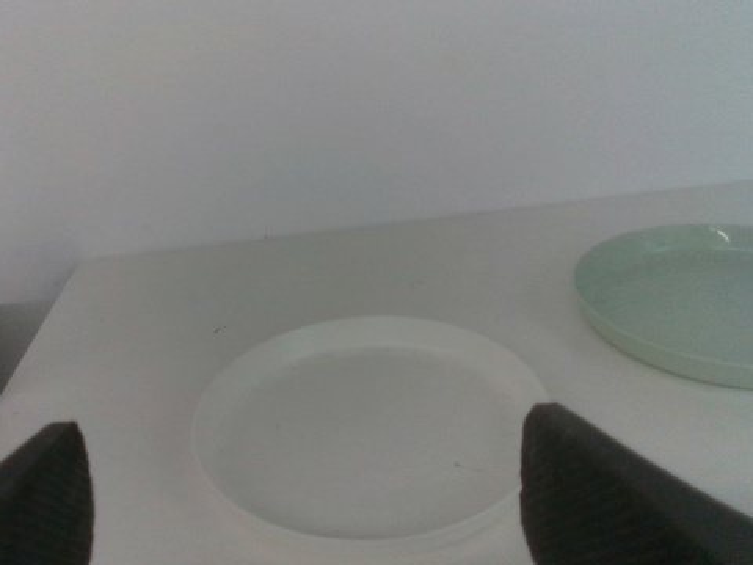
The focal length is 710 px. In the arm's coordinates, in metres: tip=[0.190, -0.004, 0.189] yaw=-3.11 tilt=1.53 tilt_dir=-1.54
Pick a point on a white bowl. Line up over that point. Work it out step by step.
White bowl: at (367, 424)
Spot straight below the gripper: below the picture
Gap right in the picture ≈ 0.024 m
Gap up in the picture ≈ 0.217 m
Picture right, in the arm's axes = (cos(yaw), sin(yaw)) = (cos(-3.11), sin(-3.11)) = (-1.000, -0.032)
Picture up, in the arm's axes = (-sin(yaw), cos(yaw)) = (0.032, -1.000)
Move = gap right × picture right + gap up × picture up = 0.024 × (-1.000, -0.032) + 0.217 × (0.032, -1.000) = (-0.017, -0.218) m
New position = tip + move = (0.190, -0.004) + (-0.017, -0.218) = (0.173, -0.222) m
Length of the move = √((-0.017)² + (-0.218)²) = 0.219 m
Lined up already (within 0.02 m)? 0.219 ≥ 0.02, so no
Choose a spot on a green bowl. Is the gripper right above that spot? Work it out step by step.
Green bowl: at (697, 300)
Spot straight below the gripper: below the picture
Gap right in the picture ≈ 0.246 m
Gap up in the picture ≈ 0.312 m
Picture right, in the arm's axes = (cos(yaw), sin(yaw)) = (cos(-3.11), sin(-3.11)) = (-1.000, -0.032)
Picture up, in the arm's axes = (-sin(yaw), cos(yaw)) = (0.032, -1.000)
Move = gap right × picture right + gap up × picture up = 0.246 × (-1.000, -0.032) + 0.312 × (0.032, -1.000) = (-0.236, -0.320) m
New position = tip + move = (0.190, -0.004) + (-0.236, -0.320) = (-0.046, -0.324) m
Length of the move = √((-0.236)² + (-0.320)²) = 0.398 m
Lined up (within 0.02 m)? 0.398 ≥ 0.02, so no
